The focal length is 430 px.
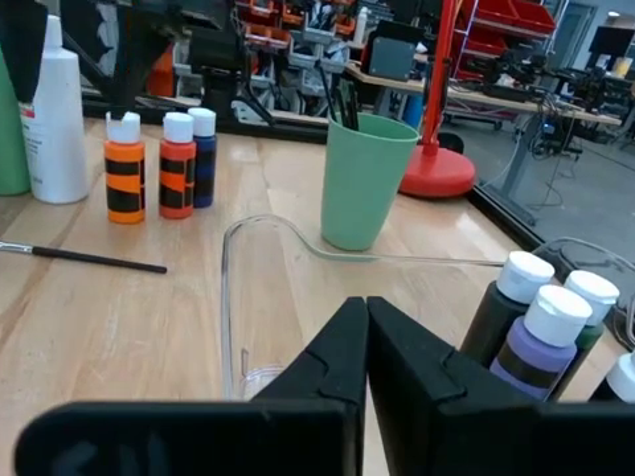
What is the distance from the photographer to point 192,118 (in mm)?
402

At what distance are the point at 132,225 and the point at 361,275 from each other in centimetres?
22.1

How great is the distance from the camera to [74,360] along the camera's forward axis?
0.261 m

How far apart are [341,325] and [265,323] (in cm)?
24.3

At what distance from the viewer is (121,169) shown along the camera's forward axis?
14.89 inches

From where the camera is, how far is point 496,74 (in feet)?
8.214

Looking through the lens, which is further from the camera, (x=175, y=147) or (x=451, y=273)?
(x=451, y=273)

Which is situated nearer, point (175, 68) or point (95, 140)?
point (95, 140)

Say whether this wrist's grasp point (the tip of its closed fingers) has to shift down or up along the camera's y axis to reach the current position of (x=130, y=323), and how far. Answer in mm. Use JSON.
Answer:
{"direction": "down", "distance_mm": 40}

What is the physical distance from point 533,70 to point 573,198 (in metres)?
1.118

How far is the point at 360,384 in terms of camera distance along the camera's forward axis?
0.064m

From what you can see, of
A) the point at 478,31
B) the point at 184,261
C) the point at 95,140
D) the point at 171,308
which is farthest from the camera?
the point at 478,31

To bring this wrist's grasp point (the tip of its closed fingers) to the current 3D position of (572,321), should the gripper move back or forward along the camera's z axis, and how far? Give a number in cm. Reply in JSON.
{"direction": "forward", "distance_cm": 10.3}

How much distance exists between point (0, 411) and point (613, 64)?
4.754 m

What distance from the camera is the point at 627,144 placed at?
4485mm

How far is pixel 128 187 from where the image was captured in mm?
388

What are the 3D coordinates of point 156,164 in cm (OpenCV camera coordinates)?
(-20.1, -9.2, 54.0)

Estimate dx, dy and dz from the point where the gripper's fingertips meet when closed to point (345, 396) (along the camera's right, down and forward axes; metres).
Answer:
(-0.008, 0.003, -0.049)

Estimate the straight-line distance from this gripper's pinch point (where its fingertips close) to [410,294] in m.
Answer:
0.291

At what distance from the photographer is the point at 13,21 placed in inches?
11.11

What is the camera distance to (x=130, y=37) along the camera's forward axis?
290 millimetres

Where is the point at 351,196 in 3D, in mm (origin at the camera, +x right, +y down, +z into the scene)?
(32, -39, 404)

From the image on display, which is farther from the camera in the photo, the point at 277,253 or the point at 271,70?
the point at 271,70

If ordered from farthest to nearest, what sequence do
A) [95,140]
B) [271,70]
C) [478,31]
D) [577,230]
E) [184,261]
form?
[478,31], [577,230], [271,70], [95,140], [184,261]

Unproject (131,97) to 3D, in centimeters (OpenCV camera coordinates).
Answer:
(-13.1, -9.9, 30.3)

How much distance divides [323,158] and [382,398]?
0.614 m

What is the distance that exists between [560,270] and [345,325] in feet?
1.477
